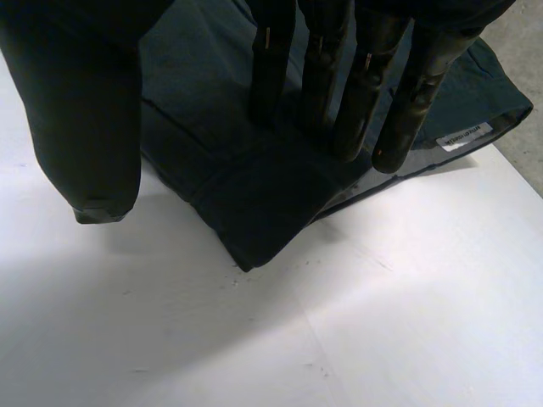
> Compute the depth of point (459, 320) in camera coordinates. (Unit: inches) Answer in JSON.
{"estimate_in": 7.8}
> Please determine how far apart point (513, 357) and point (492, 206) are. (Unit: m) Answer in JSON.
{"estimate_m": 0.186}
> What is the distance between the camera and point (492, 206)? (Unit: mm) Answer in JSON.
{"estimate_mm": 346}
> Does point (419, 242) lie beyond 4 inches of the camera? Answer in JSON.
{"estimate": true}
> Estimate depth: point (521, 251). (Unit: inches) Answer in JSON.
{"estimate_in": 12.5}
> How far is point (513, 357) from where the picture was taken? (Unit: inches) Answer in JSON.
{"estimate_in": 8.1}
